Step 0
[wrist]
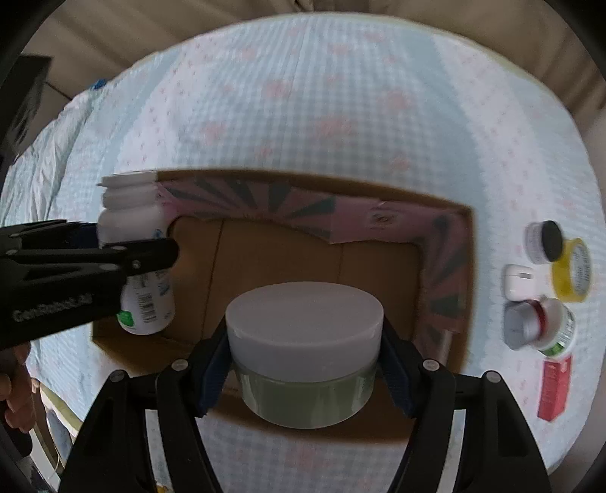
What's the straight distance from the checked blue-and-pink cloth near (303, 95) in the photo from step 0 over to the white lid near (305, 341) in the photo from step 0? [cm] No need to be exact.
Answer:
31 centimeters
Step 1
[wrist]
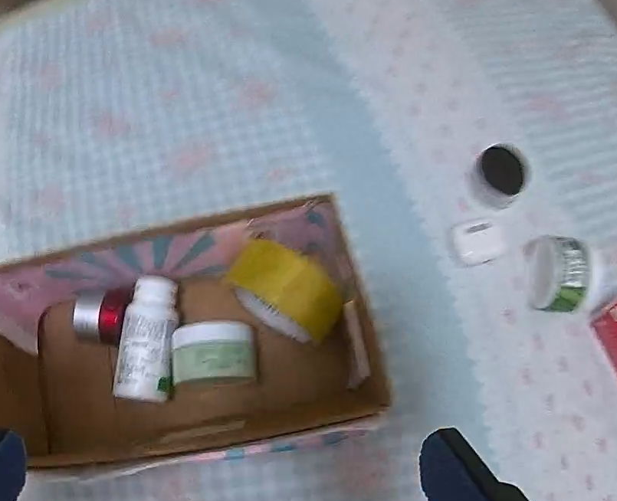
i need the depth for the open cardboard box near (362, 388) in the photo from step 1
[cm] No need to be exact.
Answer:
35 centimeters
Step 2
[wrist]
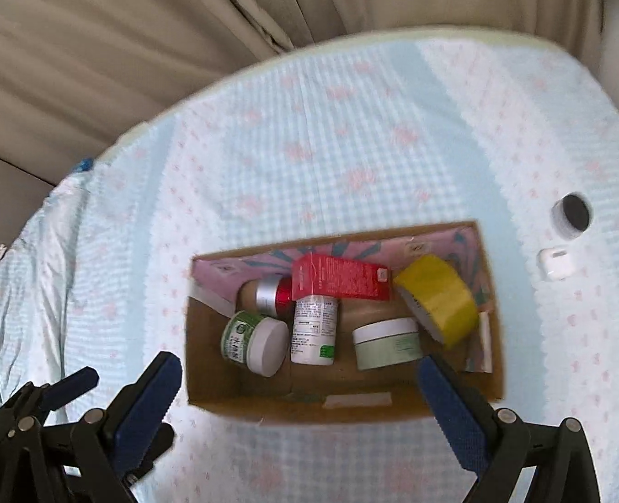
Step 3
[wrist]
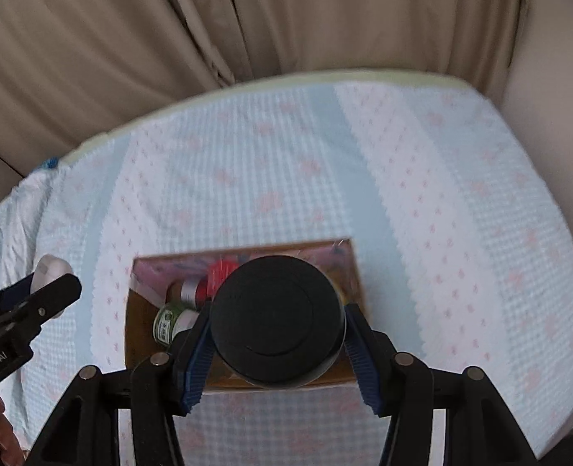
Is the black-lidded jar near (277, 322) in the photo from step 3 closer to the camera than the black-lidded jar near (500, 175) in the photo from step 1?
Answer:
yep
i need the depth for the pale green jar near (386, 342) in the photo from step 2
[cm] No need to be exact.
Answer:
26 centimeters
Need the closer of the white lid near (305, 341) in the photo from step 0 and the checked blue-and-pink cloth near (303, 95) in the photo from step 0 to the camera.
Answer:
the white lid
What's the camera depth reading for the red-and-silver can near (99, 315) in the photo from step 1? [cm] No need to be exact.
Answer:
37 centimeters
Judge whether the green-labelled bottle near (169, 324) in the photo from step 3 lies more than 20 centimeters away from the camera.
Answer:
yep
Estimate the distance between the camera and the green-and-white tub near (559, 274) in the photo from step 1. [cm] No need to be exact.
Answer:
38 centimeters
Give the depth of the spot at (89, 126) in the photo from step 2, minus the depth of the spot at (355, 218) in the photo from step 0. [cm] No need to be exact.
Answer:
49 centimeters
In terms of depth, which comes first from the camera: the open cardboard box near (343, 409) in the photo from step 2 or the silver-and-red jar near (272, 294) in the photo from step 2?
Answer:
the open cardboard box
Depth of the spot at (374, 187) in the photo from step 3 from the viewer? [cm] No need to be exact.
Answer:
44 centimeters
